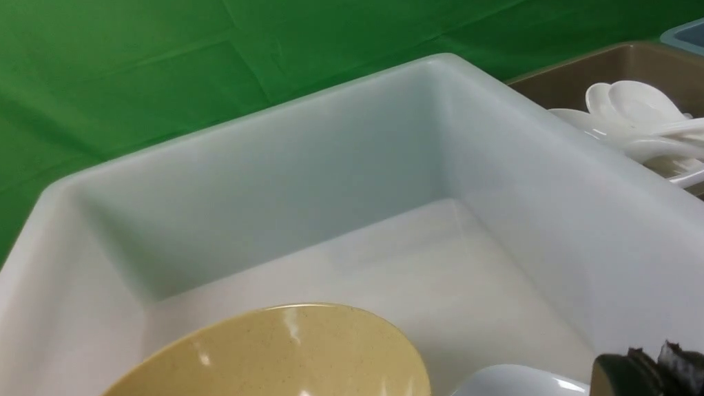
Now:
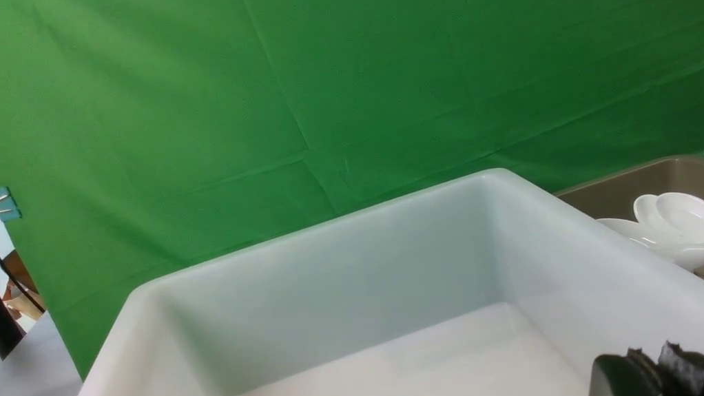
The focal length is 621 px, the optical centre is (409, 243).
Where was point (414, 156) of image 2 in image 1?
[354, 38]
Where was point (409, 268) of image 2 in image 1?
[351, 163]
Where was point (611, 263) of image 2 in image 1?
[561, 156]
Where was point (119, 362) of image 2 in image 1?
[30, 266]
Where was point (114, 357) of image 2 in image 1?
[24, 261]
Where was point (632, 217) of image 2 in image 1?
[584, 108]
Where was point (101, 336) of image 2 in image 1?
[16, 237]
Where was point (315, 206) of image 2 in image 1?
[246, 94]
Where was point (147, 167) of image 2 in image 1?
[48, 46]
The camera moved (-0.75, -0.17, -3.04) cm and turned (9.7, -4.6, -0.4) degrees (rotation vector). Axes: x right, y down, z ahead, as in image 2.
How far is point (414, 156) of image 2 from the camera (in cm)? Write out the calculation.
Match in image 1: (354, 38)
Lens distortion: small
Corrected for the turn = (354, 38) rotated by (-9.7, 4.6, 0.4) degrees = (406, 150)
Parallax in x = 406 − 414 = -8 px, too small to triangulate
Depth by eye ≈ 67.0 cm
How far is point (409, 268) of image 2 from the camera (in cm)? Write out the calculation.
Match in image 1: (351, 163)
Lens distortion: small
Corrected for the turn = (351, 163) rotated by (-9.7, 4.6, 0.4) degrees = (402, 269)
Parallax in x = 402 − 409 = -7 px, too small to triangulate
Depth by eye ≈ 64.9 cm
